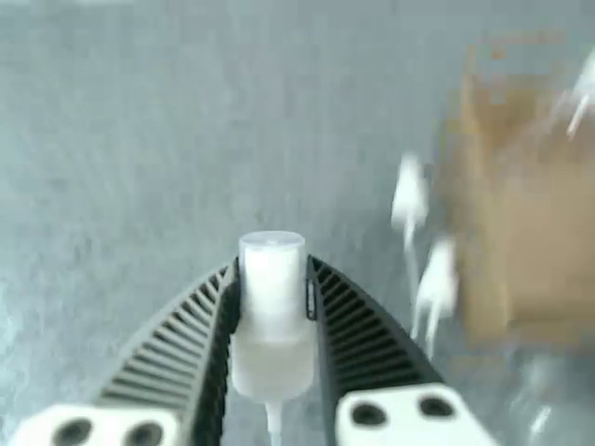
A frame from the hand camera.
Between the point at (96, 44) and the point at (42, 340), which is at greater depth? the point at (96, 44)
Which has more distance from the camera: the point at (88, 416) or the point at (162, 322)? the point at (162, 322)
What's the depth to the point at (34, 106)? 35.2 cm
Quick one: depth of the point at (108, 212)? 30.6 cm
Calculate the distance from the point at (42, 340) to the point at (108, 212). 9.5 cm
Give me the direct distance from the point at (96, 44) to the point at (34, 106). 8.4 cm
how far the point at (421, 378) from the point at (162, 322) 6.1 cm
